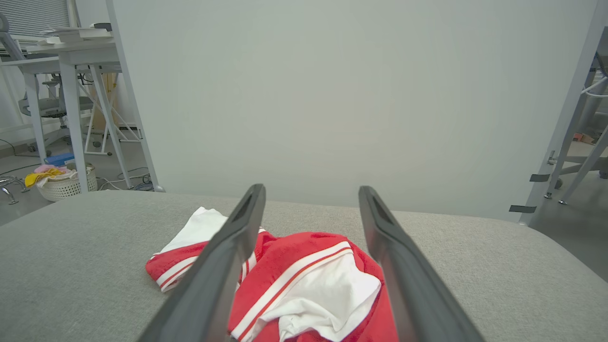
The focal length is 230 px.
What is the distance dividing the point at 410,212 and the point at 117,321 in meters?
0.493

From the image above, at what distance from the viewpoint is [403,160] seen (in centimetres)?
62.5

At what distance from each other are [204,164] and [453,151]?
0.740m

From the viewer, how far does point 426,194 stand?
0.647 meters

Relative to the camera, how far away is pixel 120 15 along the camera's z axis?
0.643 meters

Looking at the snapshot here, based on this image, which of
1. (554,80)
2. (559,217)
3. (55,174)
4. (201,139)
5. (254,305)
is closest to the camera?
(254,305)

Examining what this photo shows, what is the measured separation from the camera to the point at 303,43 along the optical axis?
0.567m

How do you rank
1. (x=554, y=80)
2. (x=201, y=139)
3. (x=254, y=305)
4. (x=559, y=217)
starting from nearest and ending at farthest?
(x=254, y=305) < (x=554, y=80) < (x=201, y=139) < (x=559, y=217)

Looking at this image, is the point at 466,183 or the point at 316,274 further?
the point at 466,183

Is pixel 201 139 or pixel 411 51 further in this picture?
pixel 201 139

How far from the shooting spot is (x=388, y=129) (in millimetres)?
602

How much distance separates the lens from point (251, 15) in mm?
569

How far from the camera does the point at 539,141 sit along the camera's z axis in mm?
533

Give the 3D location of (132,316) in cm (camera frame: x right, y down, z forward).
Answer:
(-18.9, 16.3, 25.0)

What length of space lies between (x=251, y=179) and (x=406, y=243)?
0.710 meters

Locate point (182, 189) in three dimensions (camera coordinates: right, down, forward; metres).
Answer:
(-0.436, 0.071, 0.843)

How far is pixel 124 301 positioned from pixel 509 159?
80.8cm

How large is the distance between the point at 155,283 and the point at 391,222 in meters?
0.326

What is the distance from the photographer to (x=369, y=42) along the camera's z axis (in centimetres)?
53.5

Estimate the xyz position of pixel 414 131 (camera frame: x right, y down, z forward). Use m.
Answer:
(0.285, -0.099, 0.590)

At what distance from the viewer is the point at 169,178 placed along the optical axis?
84.3 cm

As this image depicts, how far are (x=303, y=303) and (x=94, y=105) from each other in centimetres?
282.4

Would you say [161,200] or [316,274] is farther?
[161,200]
